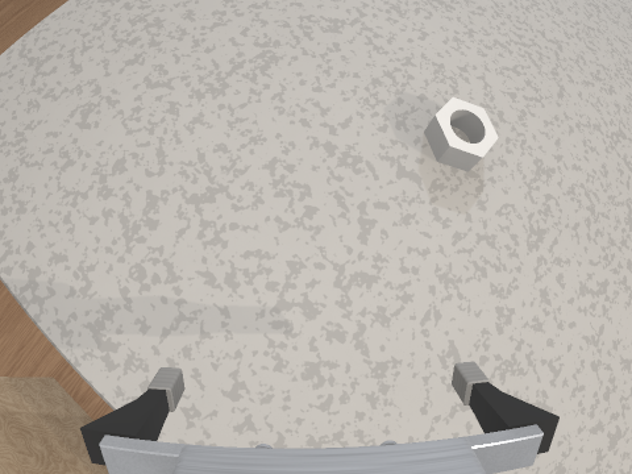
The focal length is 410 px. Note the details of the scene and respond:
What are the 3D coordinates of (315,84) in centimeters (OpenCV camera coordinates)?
(0.0, -9.8, 25.5)

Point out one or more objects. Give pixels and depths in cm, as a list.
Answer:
- nut (469, 125): 25.2 cm

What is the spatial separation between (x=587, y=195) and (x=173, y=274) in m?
0.29

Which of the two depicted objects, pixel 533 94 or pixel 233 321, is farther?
pixel 533 94

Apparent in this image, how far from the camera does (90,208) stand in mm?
211

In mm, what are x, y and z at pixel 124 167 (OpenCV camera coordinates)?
(-111, -40, 221)

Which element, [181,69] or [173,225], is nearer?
[173,225]

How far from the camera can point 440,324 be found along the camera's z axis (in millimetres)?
218

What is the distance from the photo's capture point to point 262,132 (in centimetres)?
23.9

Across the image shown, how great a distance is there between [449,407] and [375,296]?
0.07m

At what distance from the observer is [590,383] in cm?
21.9

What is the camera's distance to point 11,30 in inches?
38.27

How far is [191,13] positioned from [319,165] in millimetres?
154

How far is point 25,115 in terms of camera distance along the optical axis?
222 mm

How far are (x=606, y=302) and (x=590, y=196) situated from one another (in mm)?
79

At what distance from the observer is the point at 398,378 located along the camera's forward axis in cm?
20.6

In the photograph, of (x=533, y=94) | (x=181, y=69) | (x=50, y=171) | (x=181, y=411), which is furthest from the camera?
(x=533, y=94)

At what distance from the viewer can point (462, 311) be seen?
22.2cm
